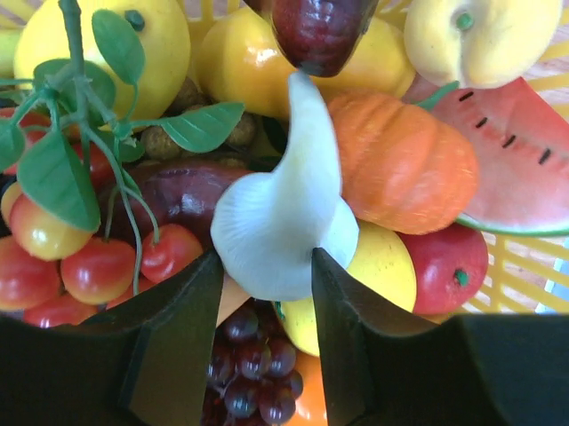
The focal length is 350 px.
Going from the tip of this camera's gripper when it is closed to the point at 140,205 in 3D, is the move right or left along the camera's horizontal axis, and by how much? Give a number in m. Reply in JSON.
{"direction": "left", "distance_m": 0.046}

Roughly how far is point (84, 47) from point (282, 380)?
17.0 centimetres

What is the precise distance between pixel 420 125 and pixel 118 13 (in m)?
0.12

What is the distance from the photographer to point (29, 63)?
0.13 metres

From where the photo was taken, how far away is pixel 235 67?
0.561 ft

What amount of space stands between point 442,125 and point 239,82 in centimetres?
9.9

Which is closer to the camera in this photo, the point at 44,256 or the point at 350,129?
the point at 44,256

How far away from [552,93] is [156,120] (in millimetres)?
191

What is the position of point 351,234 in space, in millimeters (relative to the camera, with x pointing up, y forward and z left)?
(-10, 140, -28)

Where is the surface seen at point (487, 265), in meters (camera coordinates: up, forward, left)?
(-0.035, 0.215, -0.129)

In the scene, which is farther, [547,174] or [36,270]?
[547,174]

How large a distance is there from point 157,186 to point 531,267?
0.21 meters

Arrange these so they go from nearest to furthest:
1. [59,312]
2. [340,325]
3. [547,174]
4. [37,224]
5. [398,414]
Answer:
[398,414] → [340,325] → [37,224] → [59,312] → [547,174]

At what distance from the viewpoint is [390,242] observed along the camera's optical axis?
0.17 metres

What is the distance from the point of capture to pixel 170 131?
11.0cm

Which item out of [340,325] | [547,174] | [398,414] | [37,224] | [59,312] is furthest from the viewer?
[547,174]

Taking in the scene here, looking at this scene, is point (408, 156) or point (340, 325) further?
point (408, 156)

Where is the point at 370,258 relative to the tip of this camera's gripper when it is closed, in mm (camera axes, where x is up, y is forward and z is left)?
(-3, 13, -48)

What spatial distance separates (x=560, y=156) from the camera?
0.16m

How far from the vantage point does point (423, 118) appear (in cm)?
14.6

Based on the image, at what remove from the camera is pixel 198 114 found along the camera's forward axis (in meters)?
0.12

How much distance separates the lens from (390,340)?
4.2 cm

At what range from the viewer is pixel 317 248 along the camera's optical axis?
134 mm

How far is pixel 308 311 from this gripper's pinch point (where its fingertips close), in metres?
0.04

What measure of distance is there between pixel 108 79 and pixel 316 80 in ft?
0.31

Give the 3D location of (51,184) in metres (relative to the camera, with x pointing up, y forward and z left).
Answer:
(0.008, 0.101, 0.068)

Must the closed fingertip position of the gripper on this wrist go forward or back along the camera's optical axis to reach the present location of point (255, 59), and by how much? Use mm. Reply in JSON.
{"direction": "forward", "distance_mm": 19}
